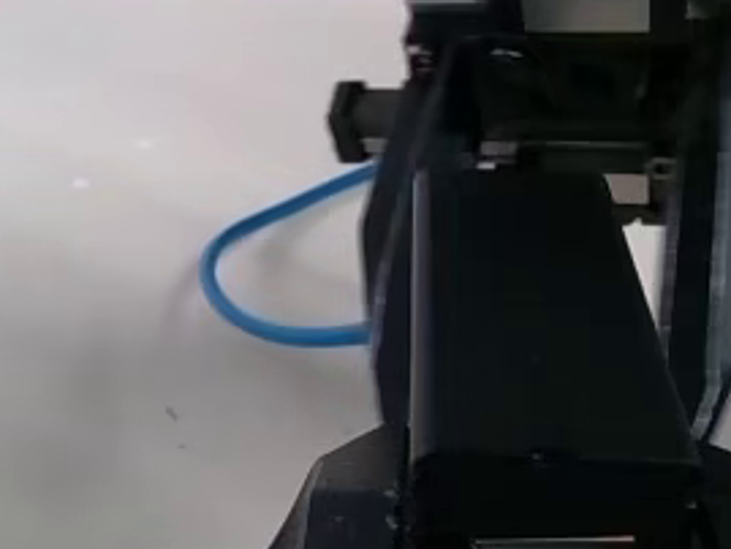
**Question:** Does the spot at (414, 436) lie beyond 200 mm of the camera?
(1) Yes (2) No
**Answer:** 2

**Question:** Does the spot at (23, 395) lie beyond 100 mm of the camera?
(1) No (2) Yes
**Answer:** 2

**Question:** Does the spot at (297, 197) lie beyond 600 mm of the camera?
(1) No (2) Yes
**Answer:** 1

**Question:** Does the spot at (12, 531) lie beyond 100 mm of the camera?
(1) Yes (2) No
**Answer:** 1

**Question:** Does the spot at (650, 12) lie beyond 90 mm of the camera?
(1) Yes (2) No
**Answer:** 1

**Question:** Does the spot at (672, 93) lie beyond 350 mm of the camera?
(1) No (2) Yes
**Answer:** 1

